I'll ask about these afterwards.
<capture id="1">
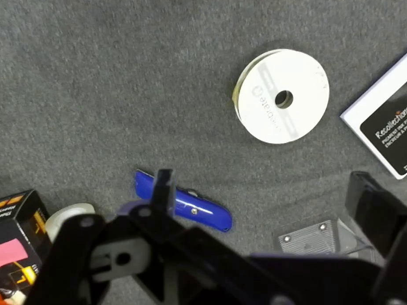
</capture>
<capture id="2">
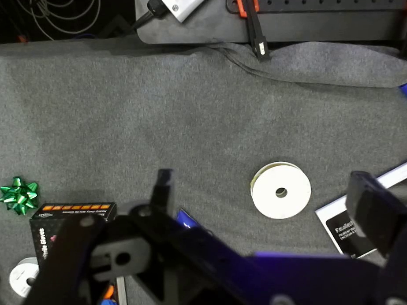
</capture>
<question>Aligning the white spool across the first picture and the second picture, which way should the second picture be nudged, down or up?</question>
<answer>Up</answer>
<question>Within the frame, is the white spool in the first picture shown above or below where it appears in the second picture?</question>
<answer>Above</answer>
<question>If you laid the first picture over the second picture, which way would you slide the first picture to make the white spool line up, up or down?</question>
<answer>Down</answer>
